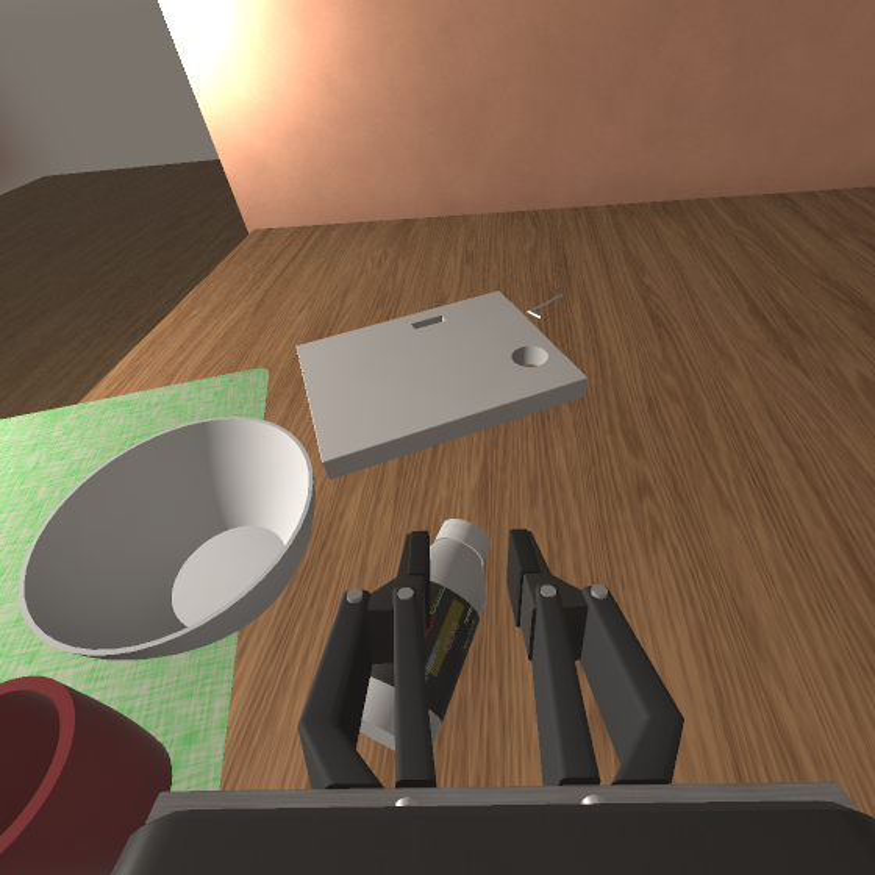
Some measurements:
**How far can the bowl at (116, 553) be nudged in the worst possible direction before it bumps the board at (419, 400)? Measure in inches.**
~1.3 in

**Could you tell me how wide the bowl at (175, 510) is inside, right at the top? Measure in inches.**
~5.5 in

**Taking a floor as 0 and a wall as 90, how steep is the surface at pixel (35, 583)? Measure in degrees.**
~81 degrees

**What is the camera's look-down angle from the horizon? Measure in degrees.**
~45 degrees

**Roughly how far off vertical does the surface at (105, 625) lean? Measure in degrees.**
~28 degrees

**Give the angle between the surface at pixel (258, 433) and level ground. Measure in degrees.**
~77 degrees

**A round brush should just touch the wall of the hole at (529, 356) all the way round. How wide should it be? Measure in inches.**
~1.2 in

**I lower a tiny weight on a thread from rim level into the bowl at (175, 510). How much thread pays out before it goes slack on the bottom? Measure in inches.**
~2.7 in

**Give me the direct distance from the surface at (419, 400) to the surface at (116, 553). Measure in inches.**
~8.7 in

